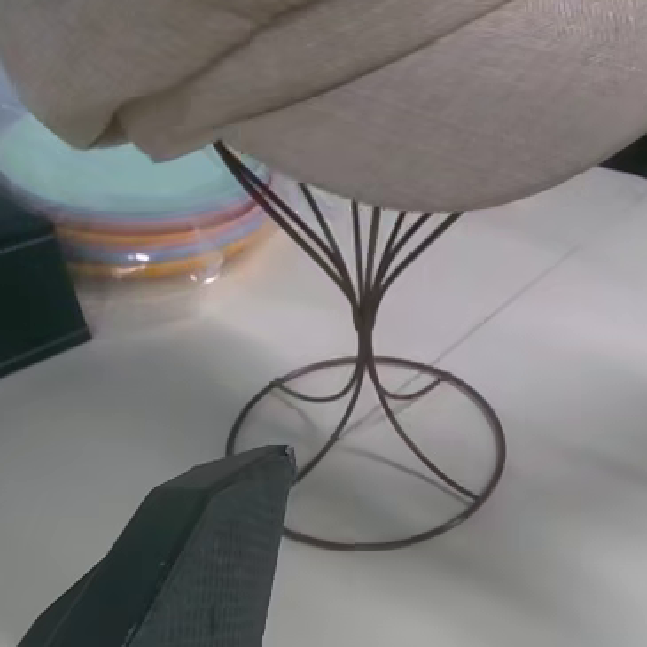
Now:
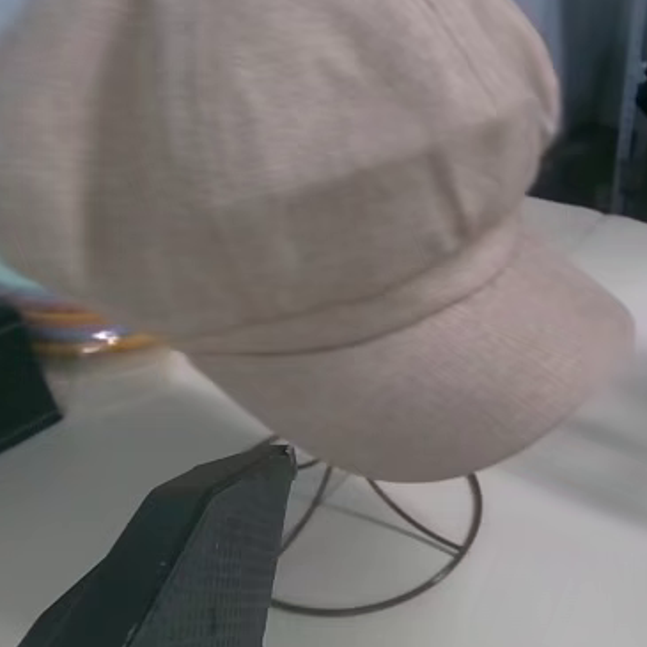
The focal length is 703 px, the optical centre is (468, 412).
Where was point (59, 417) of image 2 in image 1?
[88, 337]
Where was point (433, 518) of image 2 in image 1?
[452, 465]
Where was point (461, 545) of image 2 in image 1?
[479, 495]
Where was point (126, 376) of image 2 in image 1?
[157, 302]
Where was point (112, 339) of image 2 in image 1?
[146, 262]
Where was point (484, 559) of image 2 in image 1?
[501, 510]
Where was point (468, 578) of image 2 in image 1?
[483, 527]
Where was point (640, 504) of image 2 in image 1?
out of view
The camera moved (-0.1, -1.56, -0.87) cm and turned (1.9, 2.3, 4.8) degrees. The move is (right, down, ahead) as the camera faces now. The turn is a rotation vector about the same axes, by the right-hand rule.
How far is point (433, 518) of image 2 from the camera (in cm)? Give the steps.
In image 1: (452, 465)
Lens distortion: small
With the camera's turn undone = (452, 465) rotated by (-1.9, -2.3, -4.8) degrees = (429, 491)
Parallax in y = 491 − 518 = -27 px
Pixels from centre = 491 − 412 = 79 px
Depth = (focal length × move down − pixels from centre × move ahead) / parallax = (703 × (-1.56) − 79 × (-0.87)) / (-27) = (-1096.68 − (-68.73)) / (-27) = -1027.95 / (-27) = 38.1 cm
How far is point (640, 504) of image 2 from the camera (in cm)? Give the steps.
In image 1: out of view, so can't triangulate
Estimated depth ≈ 39.2 cm
